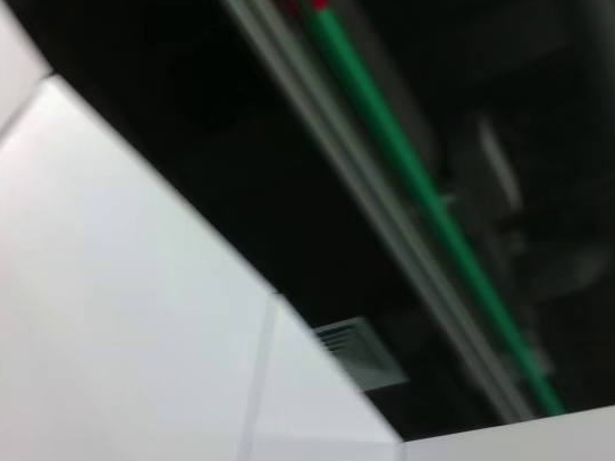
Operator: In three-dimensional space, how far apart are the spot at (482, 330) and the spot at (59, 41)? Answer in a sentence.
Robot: The vector from the spot at (482, 330) to the spot at (59, 41) has a length of 6.5 ft.
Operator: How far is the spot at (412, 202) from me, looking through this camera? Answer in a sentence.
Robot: The spot at (412, 202) sits 8.4 ft from the camera.
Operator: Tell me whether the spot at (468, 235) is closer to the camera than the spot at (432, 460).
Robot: No
